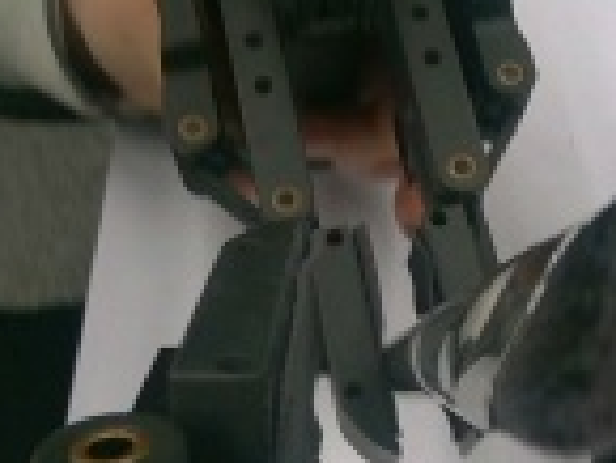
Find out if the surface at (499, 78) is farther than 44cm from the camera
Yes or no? no
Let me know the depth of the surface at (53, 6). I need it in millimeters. I'd estimate 280mm.
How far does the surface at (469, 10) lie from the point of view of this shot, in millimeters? Roughly 186mm from the viewpoint.
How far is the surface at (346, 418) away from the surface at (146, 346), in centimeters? Looks like 13.8cm.
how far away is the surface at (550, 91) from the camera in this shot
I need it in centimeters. It's about 32.8cm away.
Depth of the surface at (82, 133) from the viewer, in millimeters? Roughly 1269mm from the viewpoint.
